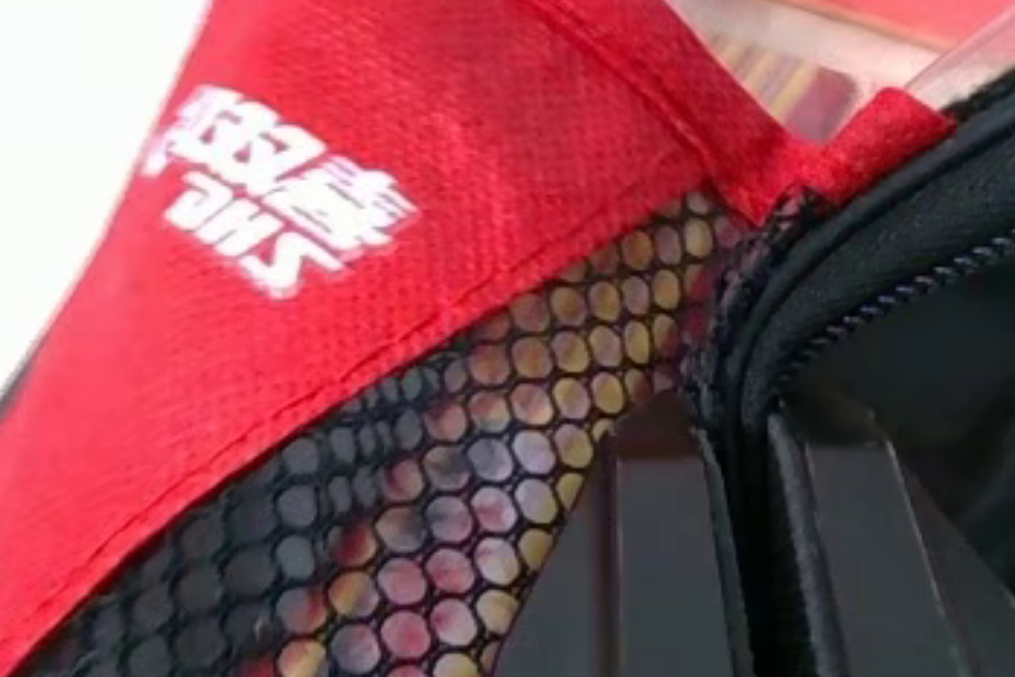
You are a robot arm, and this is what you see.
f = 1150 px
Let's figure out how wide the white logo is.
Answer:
1.4 centimetres
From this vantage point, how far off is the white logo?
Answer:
10.5 centimetres
